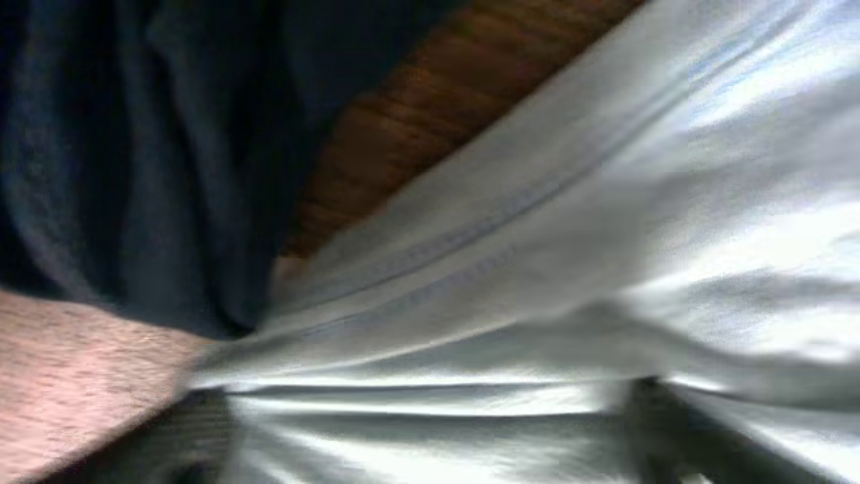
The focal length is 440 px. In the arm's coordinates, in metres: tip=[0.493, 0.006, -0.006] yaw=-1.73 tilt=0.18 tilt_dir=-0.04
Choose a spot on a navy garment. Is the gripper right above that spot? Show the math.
Navy garment: at (175, 100)
Spot straight below the gripper: (426, 388)
Error right in the picture ≈ -0.032 m
Error up in the picture ≈ 0.061 m
Picture right, in the arm's axes = (cos(yaw), sin(yaw)) = (cos(-1.73), sin(-1.73)) = (-0.159, -0.987)
Picture up, in the arm's axes = (-sin(yaw), cos(yaw)) = (0.987, -0.159)
Move = error right × picture right + error up × picture up = -0.032 × (-0.159, -0.987) + 0.061 × (0.987, -0.159) = (0.065, 0.022) m
New position = tip + move = (0.493, 0.006) + (0.065, 0.022) = (0.558, 0.028) m
Length of the move = √(0.065² + 0.022²) = 0.069 m
Lined up (within 0.02 m)? 0.069 ≥ 0.02, so no
